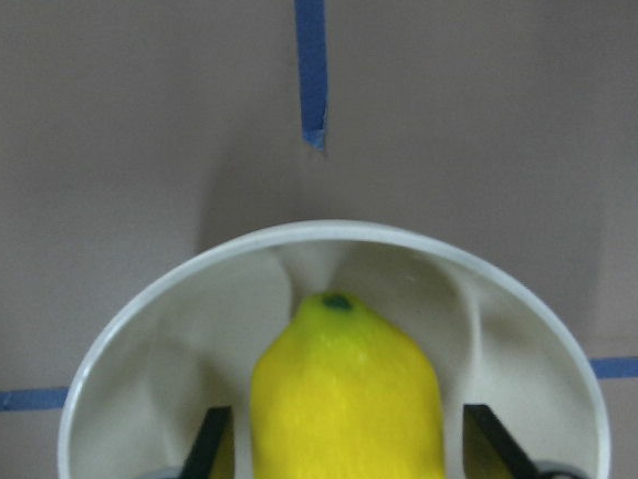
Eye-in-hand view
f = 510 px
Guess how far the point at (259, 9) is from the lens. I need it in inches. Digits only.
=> 6.7
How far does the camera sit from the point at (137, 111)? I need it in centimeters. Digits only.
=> 18.1
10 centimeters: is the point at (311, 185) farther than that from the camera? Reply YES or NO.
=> YES
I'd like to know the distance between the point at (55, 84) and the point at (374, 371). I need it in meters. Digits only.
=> 0.145
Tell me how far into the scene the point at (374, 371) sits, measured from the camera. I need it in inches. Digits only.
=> 5.9
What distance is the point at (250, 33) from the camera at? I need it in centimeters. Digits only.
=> 17.3
